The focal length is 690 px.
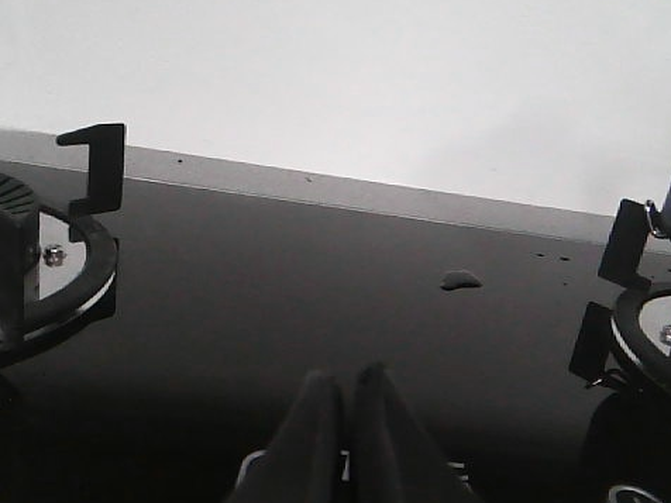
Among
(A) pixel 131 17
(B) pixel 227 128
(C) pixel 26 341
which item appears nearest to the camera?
(C) pixel 26 341

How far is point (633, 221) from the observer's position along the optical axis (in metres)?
0.39

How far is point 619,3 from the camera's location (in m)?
0.53

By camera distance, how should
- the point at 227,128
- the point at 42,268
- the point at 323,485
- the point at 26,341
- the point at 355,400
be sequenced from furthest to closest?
the point at 227,128 > the point at 42,268 > the point at 26,341 > the point at 355,400 > the point at 323,485

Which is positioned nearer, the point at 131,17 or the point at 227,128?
the point at 131,17

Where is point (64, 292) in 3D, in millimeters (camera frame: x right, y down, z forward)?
(-115, 17, 301)

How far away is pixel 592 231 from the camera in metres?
0.54

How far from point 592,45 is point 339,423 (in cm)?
52.0

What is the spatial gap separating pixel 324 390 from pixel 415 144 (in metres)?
0.47

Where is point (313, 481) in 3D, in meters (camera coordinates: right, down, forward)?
(-0.002, 0.026, 0.080)

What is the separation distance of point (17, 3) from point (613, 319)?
0.45m

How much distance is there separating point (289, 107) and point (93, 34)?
153mm

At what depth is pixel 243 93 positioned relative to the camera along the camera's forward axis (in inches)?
21.14

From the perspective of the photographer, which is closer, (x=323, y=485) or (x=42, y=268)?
(x=323, y=485)

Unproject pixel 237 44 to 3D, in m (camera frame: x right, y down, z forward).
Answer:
(-0.074, -0.157, 0.522)

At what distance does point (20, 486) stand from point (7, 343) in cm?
6.4

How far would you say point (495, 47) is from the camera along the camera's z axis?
535mm

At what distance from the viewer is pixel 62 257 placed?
0.33m

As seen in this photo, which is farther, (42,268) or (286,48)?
(286,48)

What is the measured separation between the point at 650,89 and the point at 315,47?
27.2 centimetres

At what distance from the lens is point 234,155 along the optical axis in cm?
55.5

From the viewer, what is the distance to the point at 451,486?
0.08m

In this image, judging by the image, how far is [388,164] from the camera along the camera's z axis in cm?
56.5
